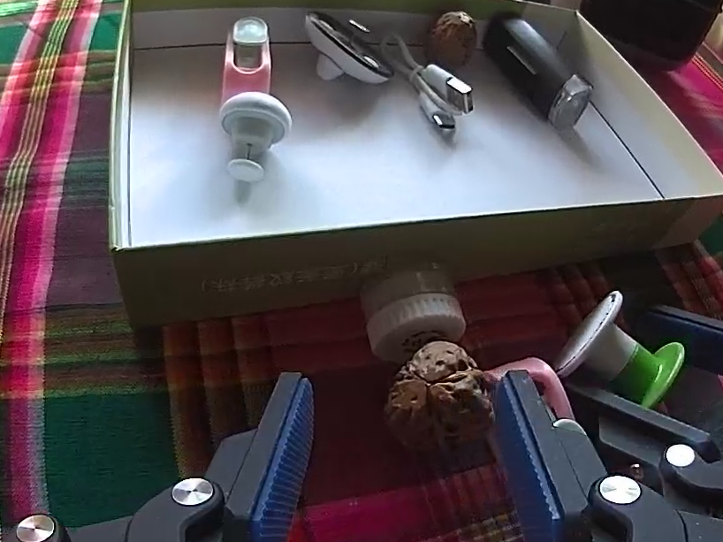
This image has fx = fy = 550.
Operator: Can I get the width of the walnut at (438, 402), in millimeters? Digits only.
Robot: 24
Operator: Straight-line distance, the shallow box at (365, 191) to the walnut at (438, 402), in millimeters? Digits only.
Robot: 94
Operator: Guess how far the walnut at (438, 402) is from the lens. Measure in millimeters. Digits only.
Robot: 122
